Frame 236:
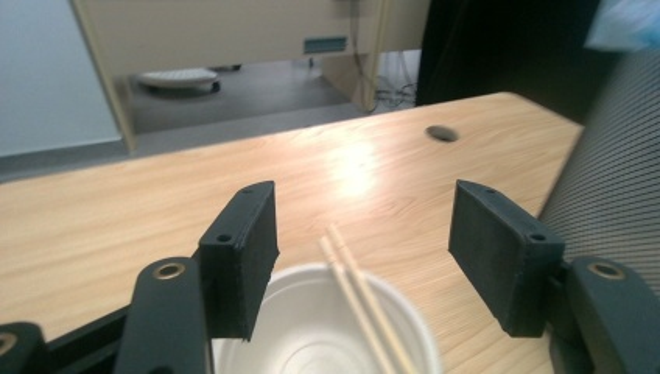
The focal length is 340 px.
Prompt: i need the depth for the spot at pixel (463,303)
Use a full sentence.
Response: The distance from the camera to the spot at pixel (463,303) is 28.2 cm.

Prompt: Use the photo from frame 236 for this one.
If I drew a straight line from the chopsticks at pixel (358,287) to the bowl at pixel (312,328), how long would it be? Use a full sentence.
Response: The vector from the chopsticks at pixel (358,287) to the bowl at pixel (312,328) has a length of 4.8 cm.

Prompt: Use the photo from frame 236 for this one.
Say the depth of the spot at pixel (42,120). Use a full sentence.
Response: The scene depth at the spot at pixel (42,120) is 121.0 cm.

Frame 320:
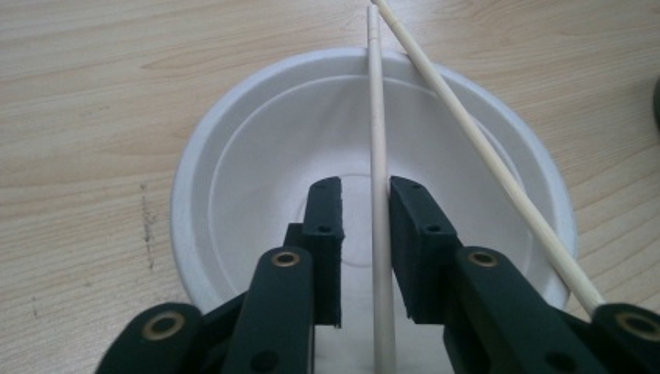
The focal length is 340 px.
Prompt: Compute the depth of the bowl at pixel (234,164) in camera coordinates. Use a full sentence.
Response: The z-distance from the camera to the bowl at pixel (234,164) is 12.9 cm.

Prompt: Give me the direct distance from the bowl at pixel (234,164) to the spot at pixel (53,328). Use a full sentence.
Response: distance from the bowl at pixel (234,164) to the spot at pixel (53,328) is roughly 9.3 cm

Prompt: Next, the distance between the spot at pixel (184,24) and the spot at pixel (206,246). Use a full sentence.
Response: The actual distance between the spot at pixel (184,24) and the spot at pixel (206,246) is close to 17.7 cm.

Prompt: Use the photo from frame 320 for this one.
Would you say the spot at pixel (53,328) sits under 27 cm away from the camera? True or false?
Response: True

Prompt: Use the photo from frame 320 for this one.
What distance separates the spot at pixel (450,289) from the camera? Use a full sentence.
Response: The z-distance from the camera to the spot at pixel (450,289) is 7.4 cm.

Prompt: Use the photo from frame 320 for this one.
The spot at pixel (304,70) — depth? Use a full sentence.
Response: The distance between the lens and the spot at pixel (304,70) is 14.1 cm.

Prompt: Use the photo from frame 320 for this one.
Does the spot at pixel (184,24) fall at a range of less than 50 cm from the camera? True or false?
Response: True

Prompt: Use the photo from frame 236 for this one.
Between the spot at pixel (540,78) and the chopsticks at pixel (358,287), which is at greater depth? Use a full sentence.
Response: Seen from the camera, of the spot at pixel (540,78) and the chopsticks at pixel (358,287) the further one is the spot at pixel (540,78).

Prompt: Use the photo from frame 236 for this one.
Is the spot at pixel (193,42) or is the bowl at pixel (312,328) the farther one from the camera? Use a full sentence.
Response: Of the spot at pixel (193,42) and the bowl at pixel (312,328), the more distant from the viewpoint is the spot at pixel (193,42).

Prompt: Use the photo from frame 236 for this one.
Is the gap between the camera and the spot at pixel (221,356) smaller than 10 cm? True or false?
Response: False

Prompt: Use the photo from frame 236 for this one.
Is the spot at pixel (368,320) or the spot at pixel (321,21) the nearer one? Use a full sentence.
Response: Comparing how far the spot at pixel (368,320) and the spot at pixel (321,21) are from the camera, the nearer is the spot at pixel (368,320).

